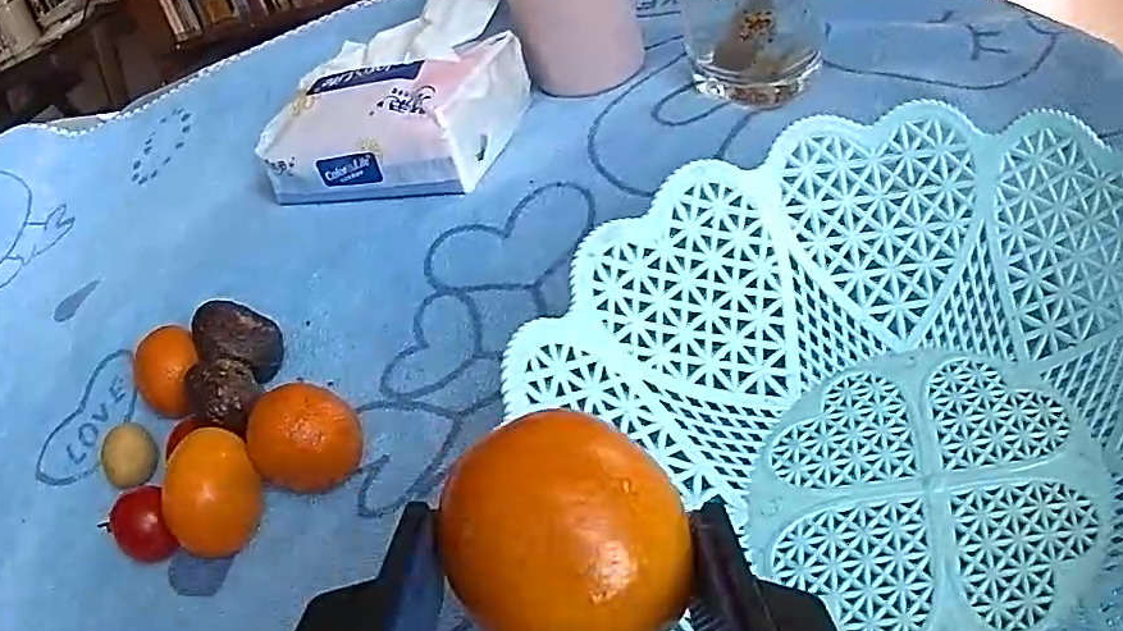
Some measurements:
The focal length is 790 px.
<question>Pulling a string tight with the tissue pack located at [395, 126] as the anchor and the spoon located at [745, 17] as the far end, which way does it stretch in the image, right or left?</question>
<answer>right</answer>
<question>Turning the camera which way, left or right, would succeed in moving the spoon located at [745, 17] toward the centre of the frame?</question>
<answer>right</answer>
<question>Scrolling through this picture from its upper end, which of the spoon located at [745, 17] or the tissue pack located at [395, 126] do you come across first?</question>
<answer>the spoon</answer>
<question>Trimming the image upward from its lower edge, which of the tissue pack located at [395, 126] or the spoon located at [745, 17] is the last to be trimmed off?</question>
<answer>the spoon</answer>
